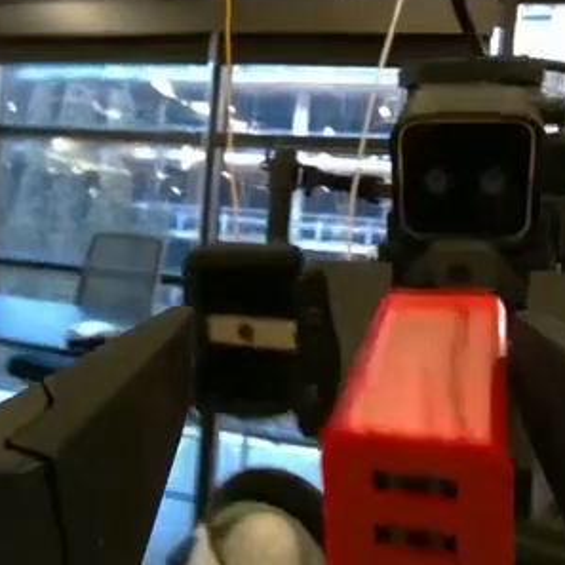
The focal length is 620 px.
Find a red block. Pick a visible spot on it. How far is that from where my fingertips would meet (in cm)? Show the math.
Where the fingertips would meet: at (350, 336), depth ≈ 11.0 cm
Red block: at (415, 444), depth ≈ 8.0 cm
Ahead = object depth - fingertip depth = 8.0 - 11.0 = -3.0 cm
Right of the fingertips ≈ 0.6 cm
Down from the fingertips ≈ 0.9 cm
Straight-line distance = √(ahead² + right² + down²) = √((-3.0)² + 0.6² + 0.9²) = 3.2 cm
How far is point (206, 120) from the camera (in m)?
3.56
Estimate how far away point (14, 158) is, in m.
3.83
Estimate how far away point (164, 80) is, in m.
3.62
